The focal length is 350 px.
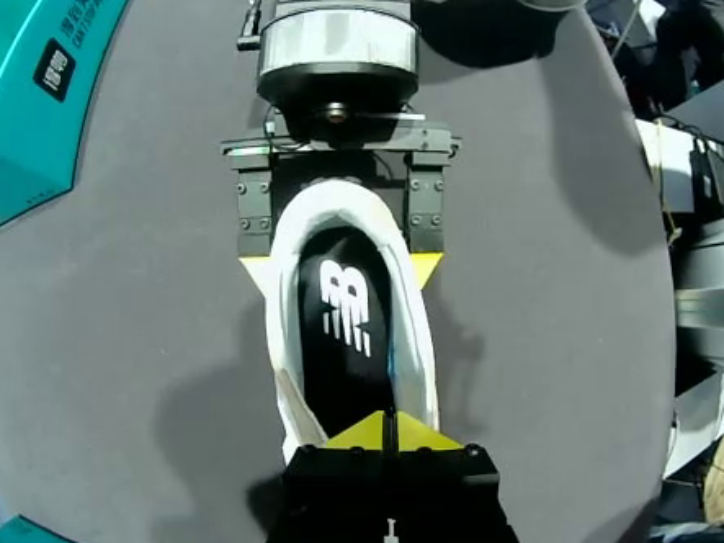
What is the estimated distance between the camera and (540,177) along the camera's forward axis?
10.46 inches

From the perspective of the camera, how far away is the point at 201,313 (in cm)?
24.8

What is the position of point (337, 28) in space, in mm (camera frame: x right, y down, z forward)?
(-11, -85, 100)

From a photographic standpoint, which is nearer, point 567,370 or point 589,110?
point 567,370

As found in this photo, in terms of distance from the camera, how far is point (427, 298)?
25.4 centimetres

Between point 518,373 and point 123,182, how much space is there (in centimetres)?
38.4

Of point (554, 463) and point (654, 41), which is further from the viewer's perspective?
point (654, 41)

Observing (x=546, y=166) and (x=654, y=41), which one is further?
(x=654, y=41)

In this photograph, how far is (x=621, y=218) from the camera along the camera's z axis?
0.870ft

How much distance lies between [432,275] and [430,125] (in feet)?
0.39

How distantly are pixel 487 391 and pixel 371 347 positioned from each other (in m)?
0.11

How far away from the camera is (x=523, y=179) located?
26.5 centimetres

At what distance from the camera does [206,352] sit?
0.805 ft

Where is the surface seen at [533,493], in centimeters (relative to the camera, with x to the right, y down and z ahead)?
(15.1, 20.3, 24.0)

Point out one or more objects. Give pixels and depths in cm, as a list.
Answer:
- black insole (345, 321): 21.1 cm

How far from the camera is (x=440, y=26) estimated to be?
0.28 m

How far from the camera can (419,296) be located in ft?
0.54

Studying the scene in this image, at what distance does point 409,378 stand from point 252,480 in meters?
0.18
